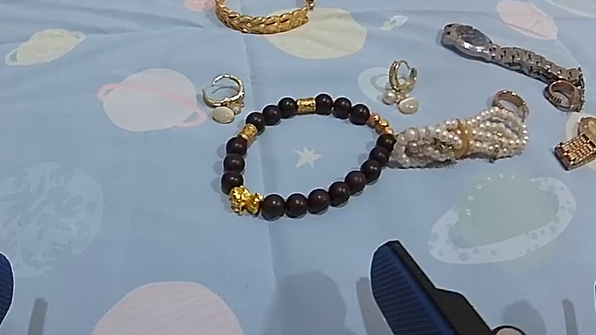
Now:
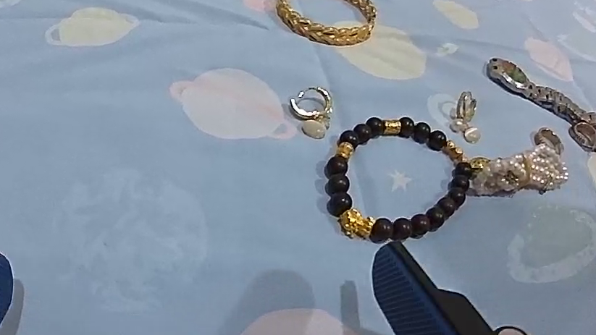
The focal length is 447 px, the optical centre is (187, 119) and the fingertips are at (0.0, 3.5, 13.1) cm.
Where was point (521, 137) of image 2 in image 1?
[475, 104]
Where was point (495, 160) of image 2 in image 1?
[421, 129]
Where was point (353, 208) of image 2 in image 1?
[244, 185]
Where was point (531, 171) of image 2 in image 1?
[470, 137]
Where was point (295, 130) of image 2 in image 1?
[205, 117]
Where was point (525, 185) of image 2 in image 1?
[469, 154]
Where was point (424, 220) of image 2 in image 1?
[322, 195]
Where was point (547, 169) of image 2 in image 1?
[498, 134]
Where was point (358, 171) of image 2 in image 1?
[262, 150]
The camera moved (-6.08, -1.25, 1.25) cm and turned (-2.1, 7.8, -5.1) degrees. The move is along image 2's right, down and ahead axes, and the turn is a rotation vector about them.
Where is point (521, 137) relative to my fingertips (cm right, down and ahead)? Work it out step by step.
In image 1: (475, 104)
Lens distortion: too large to triangulate
Depth ≈ 17.9 cm
Right of the camera ≈ 16.9 cm
Down from the camera ≈ 0.9 cm
Offset = (right, down, depth) − fingertips = (16.9, 0.9, 17.9) − (0.0, 3.5, 13.1) = (16.9, -2.6, 4.8) cm
Between the fingers? no
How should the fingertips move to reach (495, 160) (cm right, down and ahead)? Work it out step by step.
In image 1: (421, 129)
Lens distortion: too large to triangulate
Depth ≈ 15.3 cm
Right of the camera ≈ 12.8 cm
Down from the camera ≈ 1.7 cm
Offset = (right, down, depth) − fingertips = (12.8, 1.7, 15.3) − (0.0, 3.5, 13.1) = (12.8, -1.8, 2.2) cm
Between the fingers? no
